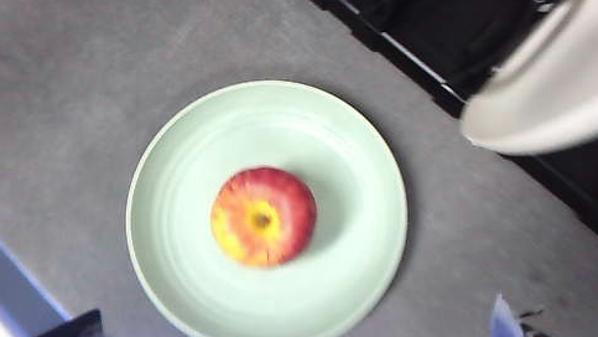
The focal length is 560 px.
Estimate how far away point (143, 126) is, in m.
0.431
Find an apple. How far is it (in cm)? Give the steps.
Position in the image: (263, 208)
Endpoints: (211, 216), (315, 216)
Size in pixels = 315 − 211 = 104 px
Actual size ≈ 6.6 cm
Distance from the camera = focal length × actual size ÷ size in pixels = 560 × 6.6 ÷ 104 = 35.5 cm
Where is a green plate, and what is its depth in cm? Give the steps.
Position in the image: (287, 307)
Endpoints: (126, 218), (406, 218)
Size in pixels = 406 − 126 = 280 px
Actual size ≈ 19.7 cm
Distance from the camera = focal length × actual size ÷ size in pixels = 560 × 19.7 ÷ 280 = 39.4 cm
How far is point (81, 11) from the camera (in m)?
0.447
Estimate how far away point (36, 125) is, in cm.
43.4
